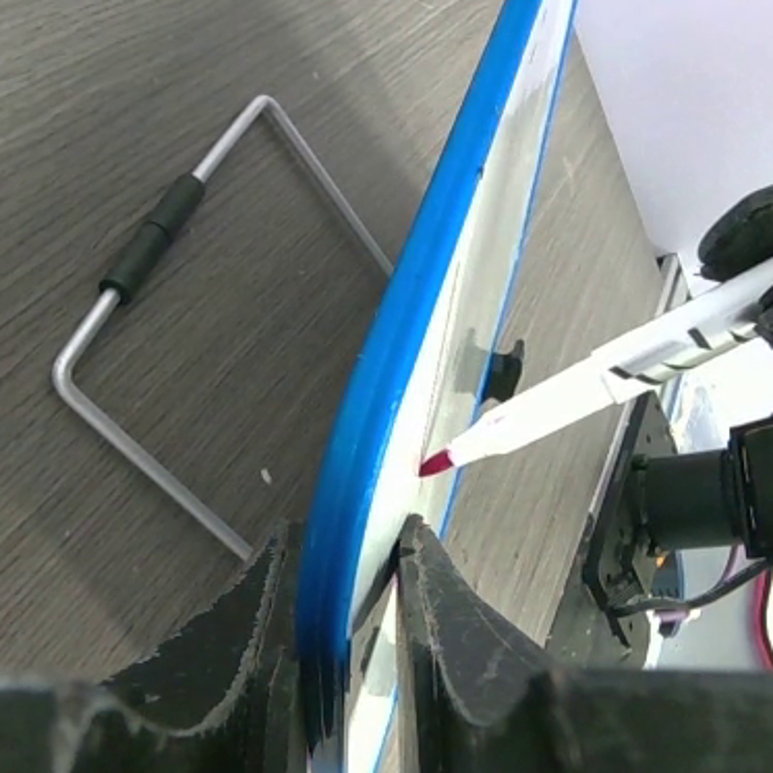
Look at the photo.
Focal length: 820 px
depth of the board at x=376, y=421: 10 centimeters
